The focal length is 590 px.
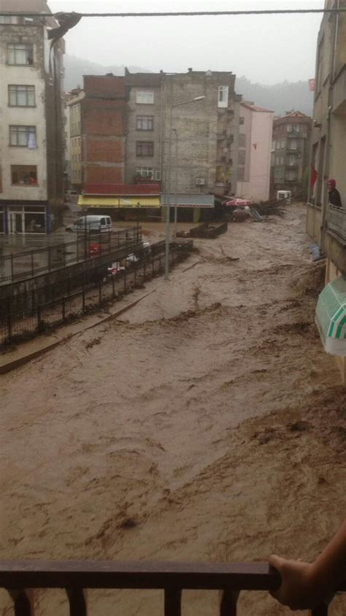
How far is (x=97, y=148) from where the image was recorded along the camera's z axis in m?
61.0

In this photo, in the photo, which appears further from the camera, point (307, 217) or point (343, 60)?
point (307, 217)

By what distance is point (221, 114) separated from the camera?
6241 cm

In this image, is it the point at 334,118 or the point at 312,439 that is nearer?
the point at 312,439

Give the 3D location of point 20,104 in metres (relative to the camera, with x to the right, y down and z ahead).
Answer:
(-11.69, -15.65, 45.16)

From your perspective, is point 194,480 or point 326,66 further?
point 326,66

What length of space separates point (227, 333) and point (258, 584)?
62.8 feet

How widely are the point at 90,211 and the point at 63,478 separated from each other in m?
48.6

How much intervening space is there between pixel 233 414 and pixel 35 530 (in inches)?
232

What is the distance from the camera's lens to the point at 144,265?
31078 millimetres

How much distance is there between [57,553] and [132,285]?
805 inches

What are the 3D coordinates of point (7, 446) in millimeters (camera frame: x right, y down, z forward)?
(-3369, 2811, 11977)

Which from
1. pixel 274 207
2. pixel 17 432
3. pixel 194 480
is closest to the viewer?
pixel 194 480

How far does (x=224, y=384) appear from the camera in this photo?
15703mm

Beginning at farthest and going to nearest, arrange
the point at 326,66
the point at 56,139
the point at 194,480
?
the point at 56,139 → the point at 326,66 → the point at 194,480

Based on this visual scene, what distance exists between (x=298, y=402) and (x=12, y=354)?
832cm

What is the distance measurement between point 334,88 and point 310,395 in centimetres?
817

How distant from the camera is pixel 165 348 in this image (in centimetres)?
1930

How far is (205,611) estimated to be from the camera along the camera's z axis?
691 centimetres

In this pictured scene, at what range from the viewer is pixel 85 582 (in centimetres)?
206

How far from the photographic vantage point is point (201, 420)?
43.7 feet

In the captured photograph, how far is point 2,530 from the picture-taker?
8883mm

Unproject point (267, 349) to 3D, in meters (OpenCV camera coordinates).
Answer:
(3.02, 1.33, 18.78)
